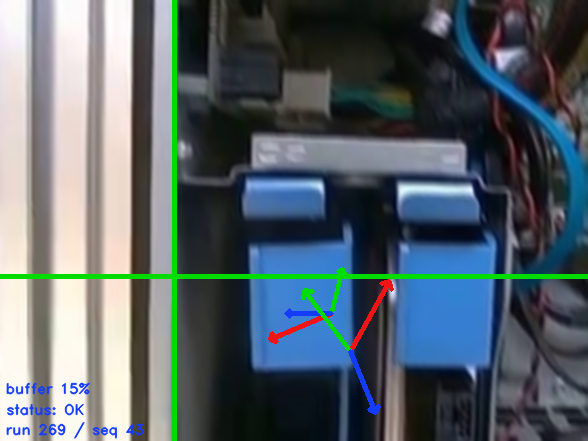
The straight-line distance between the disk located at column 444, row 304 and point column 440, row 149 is 3.2 centimeters.
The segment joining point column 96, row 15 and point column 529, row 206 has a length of 18.0 centimeters.
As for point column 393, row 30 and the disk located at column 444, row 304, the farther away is point column 393, row 30.
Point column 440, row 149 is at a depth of 17.1 centimeters.
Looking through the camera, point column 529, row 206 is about 24.3 centimeters away.
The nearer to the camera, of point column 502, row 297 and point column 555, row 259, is point column 502, row 297.
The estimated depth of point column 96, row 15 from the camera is 32.8 centimeters.
